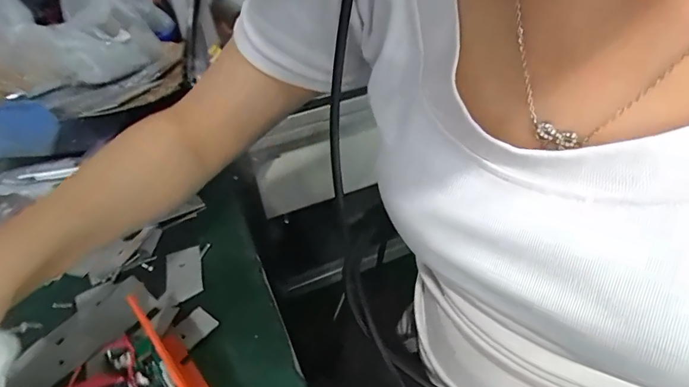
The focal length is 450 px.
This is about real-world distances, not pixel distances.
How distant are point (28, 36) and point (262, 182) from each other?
383 millimetres

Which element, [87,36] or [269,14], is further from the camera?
[87,36]

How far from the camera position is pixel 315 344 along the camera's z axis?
390 mm

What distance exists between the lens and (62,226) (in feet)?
0.789

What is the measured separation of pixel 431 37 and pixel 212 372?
0.243 metres

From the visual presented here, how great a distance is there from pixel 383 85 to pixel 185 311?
23.0cm

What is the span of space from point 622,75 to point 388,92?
10.5 cm

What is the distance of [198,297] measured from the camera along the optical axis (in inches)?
13.99

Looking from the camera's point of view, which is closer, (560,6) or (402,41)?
(560,6)

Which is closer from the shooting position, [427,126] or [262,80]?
[427,126]

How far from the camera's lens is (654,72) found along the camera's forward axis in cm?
14.6

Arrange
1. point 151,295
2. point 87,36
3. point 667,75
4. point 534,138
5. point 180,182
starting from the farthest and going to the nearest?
1. point 87,36
2. point 151,295
3. point 180,182
4. point 534,138
5. point 667,75

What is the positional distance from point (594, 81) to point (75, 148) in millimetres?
552

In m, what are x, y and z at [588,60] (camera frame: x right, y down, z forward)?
(0.085, -0.046, 0.157)

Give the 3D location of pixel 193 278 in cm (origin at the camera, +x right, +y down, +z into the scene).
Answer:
(-12.5, 7.1, 37.6)

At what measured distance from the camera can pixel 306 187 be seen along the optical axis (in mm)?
747

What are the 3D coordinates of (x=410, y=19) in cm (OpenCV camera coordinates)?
(3.1, -8.1, 21.0)

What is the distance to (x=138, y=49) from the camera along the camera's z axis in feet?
2.533

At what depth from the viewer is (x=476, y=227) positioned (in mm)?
198

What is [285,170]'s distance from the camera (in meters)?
0.728

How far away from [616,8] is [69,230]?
0.879 feet

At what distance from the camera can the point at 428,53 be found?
20.5cm

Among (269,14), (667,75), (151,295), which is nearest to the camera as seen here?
(667,75)
